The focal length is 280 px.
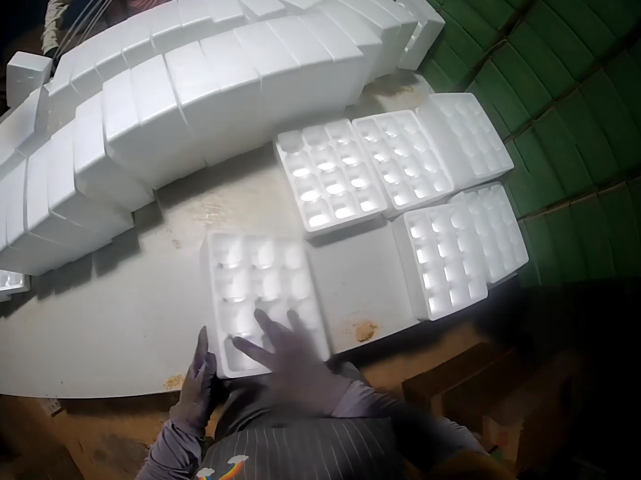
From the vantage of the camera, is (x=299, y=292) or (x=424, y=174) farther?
(x=424, y=174)

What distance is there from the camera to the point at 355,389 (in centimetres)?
36.3

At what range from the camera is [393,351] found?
4.629 ft

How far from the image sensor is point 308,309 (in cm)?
46.5

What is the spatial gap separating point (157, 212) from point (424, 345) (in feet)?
4.93

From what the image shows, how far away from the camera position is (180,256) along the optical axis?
55.7cm

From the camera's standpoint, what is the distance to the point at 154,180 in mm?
527

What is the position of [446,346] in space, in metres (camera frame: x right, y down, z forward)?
(0.779, 0.646, 1.496)

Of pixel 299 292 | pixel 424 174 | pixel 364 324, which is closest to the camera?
pixel 299 292

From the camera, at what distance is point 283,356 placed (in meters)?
0.38

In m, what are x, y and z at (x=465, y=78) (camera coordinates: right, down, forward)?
(0.446, -0.487, 0.653)

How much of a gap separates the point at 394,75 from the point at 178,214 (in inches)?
29.63

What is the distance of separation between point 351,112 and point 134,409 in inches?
60.44

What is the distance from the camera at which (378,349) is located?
135.5 cm

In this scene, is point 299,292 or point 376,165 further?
point 376,165

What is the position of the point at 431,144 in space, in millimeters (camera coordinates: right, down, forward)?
(281, -240, 630)

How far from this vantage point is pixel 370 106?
71.8 centimetres

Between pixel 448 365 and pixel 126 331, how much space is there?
1499 mm

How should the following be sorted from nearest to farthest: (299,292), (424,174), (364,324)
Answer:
(299,292), (364,324), (424,174)

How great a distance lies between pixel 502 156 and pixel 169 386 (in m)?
0.98

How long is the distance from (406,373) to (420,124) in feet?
4.16

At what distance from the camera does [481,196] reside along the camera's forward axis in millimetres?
644
